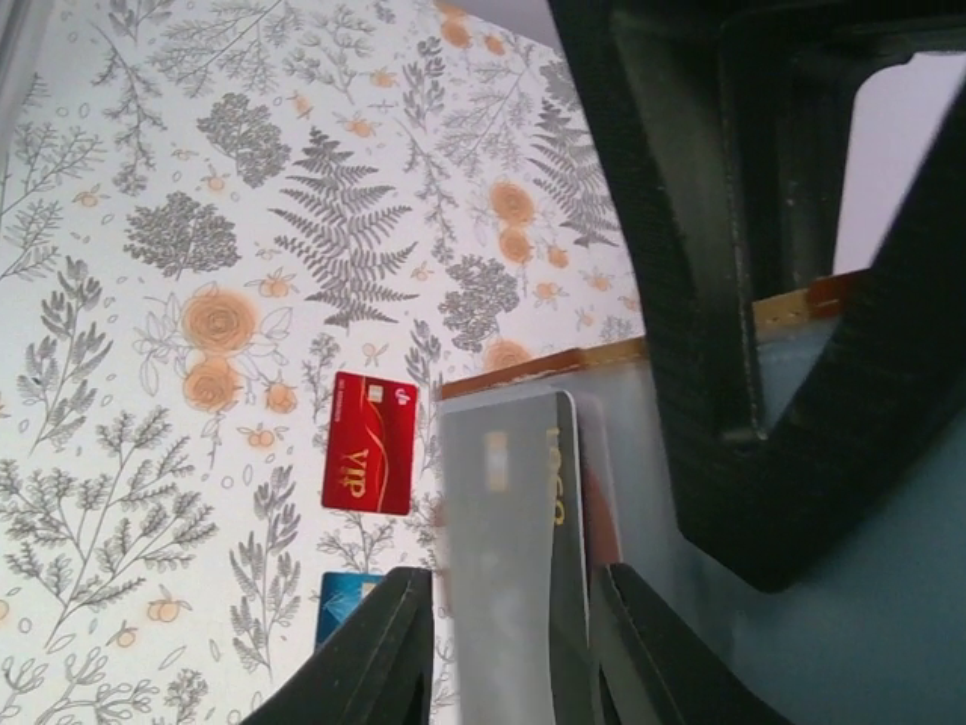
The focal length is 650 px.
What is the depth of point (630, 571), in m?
0.087
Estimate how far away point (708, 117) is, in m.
0.071
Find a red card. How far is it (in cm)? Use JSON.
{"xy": [376, 404], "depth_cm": 40.9}
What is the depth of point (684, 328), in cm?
7.1
